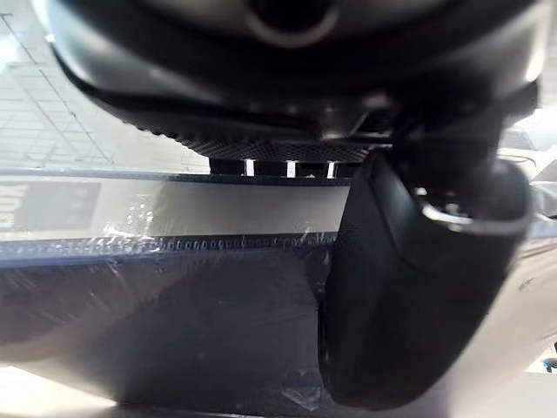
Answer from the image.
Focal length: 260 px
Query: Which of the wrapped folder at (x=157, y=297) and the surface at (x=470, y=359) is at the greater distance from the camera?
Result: The surface at (x=470, y=359).
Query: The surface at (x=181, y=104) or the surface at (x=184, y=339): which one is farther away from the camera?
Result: The surface at (x=184, y=339).
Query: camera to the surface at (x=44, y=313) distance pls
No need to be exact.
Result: Approx. 3 in.
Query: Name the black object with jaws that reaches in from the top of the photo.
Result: a robot gripper
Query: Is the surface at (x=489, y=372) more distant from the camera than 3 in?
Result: Yes.
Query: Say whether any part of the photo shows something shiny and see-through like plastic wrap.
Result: Yes, it does.
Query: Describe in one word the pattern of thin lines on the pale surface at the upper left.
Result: grid
